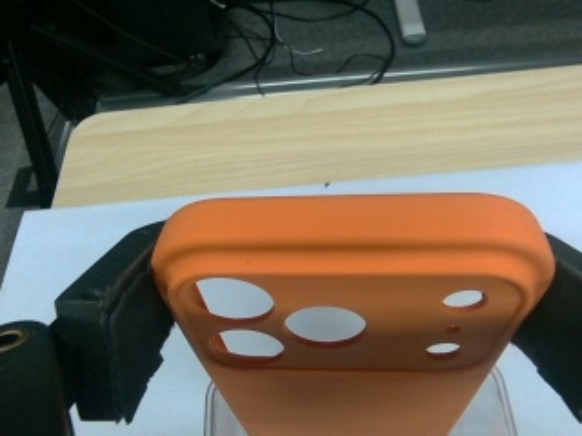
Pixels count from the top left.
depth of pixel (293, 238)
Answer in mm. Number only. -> 62
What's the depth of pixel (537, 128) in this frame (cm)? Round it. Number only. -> 27
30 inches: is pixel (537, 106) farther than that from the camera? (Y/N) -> N
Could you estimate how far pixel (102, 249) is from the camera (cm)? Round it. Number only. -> 25
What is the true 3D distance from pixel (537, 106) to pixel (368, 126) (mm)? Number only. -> 123
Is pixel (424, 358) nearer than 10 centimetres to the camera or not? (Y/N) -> Y
